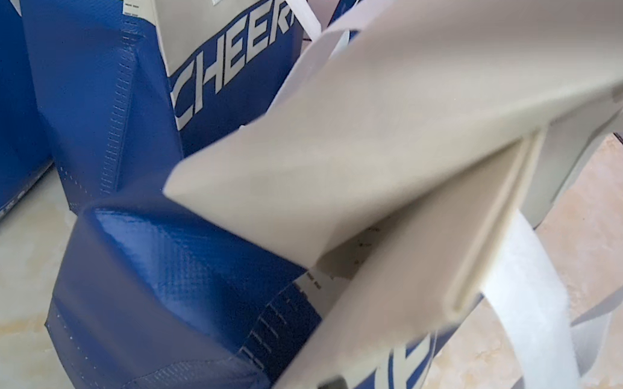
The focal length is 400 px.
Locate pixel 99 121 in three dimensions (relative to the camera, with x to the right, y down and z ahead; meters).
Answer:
(-0.110, -0.036, 0.209)

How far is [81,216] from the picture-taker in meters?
0.097

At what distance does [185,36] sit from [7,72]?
12.2 cm

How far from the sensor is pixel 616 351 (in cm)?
37.8

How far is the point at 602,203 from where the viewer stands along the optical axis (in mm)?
495

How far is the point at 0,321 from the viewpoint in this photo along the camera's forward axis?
0.275m

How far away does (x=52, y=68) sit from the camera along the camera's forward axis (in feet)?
0.653

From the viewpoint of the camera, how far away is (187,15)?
175 millimetres

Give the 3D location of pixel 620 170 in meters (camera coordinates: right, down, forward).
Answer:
(0.417, -0.031, 0.545)

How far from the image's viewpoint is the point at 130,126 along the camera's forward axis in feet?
0.662

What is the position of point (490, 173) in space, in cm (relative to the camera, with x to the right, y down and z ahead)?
(2.6, -0.3, 6.0)

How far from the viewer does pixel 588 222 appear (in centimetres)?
47.0

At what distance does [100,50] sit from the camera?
179 millimetres
